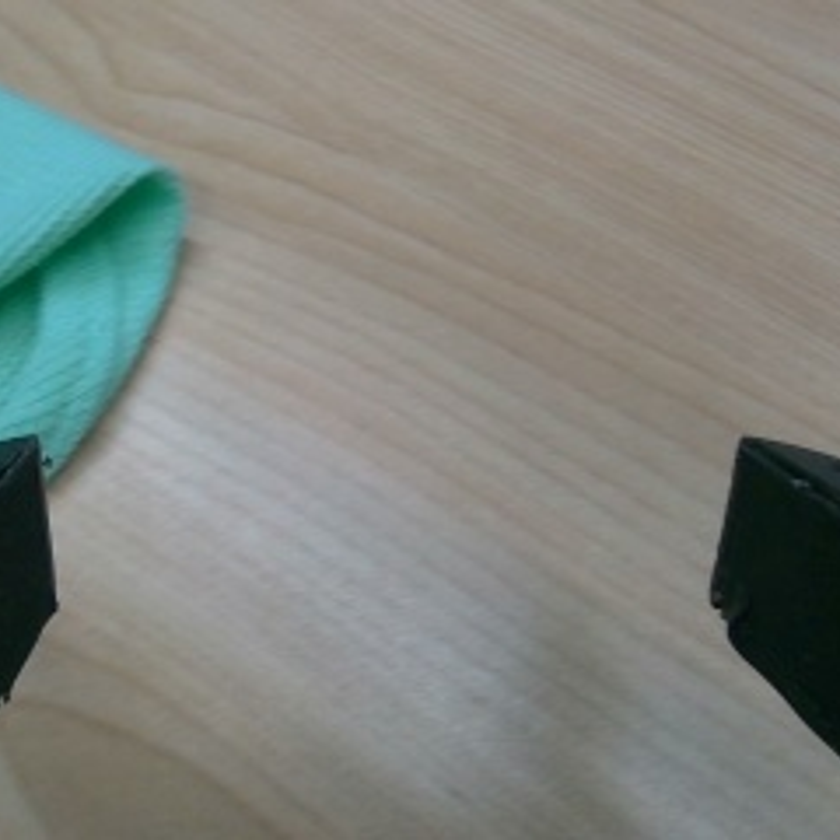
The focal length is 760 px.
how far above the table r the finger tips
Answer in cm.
2.6
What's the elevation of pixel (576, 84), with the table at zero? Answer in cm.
0.0
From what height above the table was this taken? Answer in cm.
13.1
